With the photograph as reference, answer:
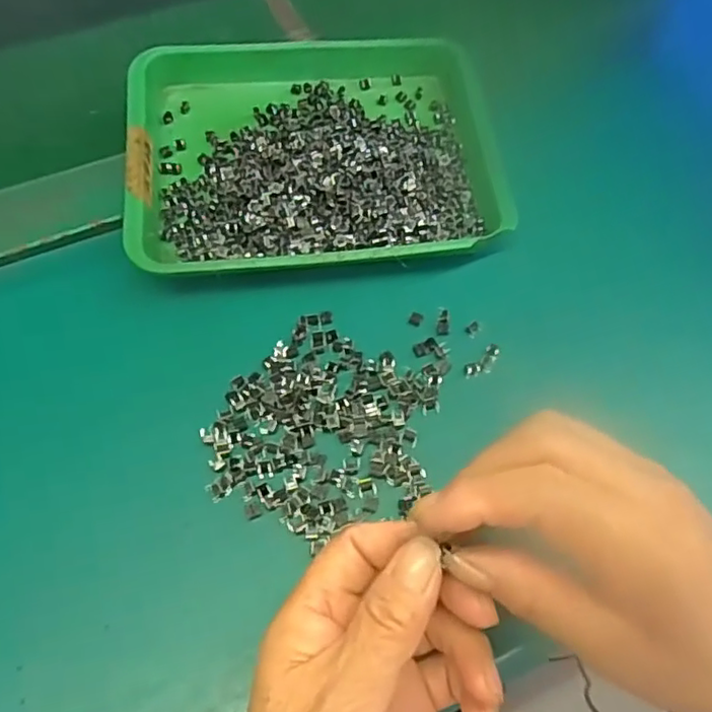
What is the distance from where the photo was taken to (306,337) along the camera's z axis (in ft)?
1.107

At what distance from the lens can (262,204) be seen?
360mm

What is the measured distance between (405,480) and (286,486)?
56 millimetres

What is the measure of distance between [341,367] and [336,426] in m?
0.033

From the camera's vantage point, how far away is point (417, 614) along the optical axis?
0.205m

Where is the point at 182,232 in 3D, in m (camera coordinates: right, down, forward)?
(-0.099, -0.070, 0.361)

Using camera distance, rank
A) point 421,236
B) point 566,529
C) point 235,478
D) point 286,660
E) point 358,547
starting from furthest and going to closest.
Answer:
point 421,236 > point 235,478 > point 358,547 > point 286,660 > point 566,529

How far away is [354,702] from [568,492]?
3.54 inches

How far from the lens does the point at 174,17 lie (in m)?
0.475

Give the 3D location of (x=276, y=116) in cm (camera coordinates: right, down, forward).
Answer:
(-5.0, -15.2, 40.0)

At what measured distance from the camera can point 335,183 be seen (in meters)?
0.363

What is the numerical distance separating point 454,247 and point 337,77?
6.29 inches

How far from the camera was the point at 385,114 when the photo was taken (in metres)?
0.408

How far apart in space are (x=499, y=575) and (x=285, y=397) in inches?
5.83

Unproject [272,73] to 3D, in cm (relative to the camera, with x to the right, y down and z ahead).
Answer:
(-5.5, -18.7, 41.8)

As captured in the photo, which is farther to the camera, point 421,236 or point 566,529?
point 421,236

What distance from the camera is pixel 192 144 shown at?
0.391m

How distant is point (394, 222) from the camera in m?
0.359

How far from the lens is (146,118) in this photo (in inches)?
15.05

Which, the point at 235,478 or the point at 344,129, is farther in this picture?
the point at 344,129

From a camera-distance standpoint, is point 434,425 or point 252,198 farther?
point 252,198

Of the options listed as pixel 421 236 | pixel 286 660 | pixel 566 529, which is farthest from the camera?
pixel 421 236

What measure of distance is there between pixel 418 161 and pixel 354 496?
20.9 centimetres
